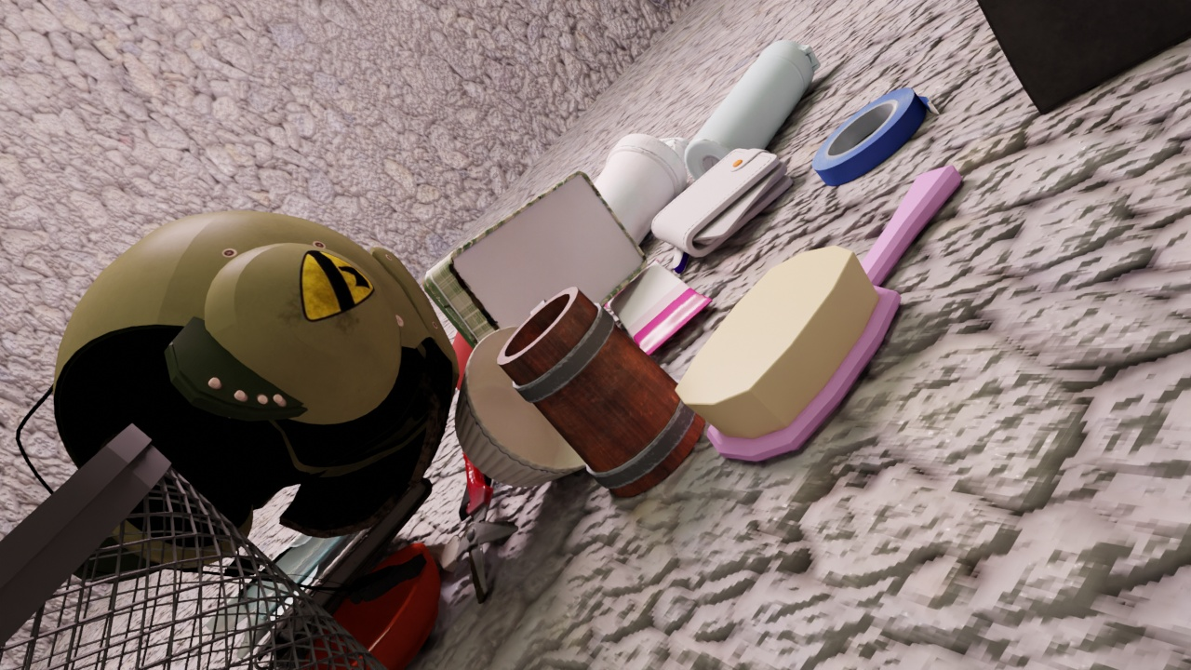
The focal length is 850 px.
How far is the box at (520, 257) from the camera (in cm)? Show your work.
Edges: (453, 325), (618, 219)
Physical size parallel to the image plane ~ 17.0 cm
Apparent size = sqrt((618 - 453)**2 + (325 - 219)**2) = 196 px
Depth = focal length * physical size / apparent size = 850 * 17.0 / 196 = 73.7 cm
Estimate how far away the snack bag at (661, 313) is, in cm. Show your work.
Edges: (635, 342), (694, 289)
Physical size parallel to the image plane ~ 6.9 cm
Apparent size = sqrt((694 - 635)**2 + (342 - 289)**2) = 79 px
Depth = focal length * physical size / apparent size = 850 * 6.9 / 79 = 74.2 cm
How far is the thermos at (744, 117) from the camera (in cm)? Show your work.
Edges: (802, 44), (695, 179)
Physical size parallel to the image plane ~ 18.2 cm
Apparent size = sqrt((802 - 695)**2 + (179 - 44)**2) = 172 px
Depth = focal length * physical size / apparent size = 850 * 18.2 / 172 = 89.9 cm
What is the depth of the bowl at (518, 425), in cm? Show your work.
Edges: (481, 340), (552, 481)
Physical size parallel to the image plane ~ 11.2 cm
Apparent size = sqrt((552 - 481)**2 + (481 - 340)**2) = 158 px
Depth = focal length * physical size / apparent size = 850 * 11.2 / 158 = 60.3 cm
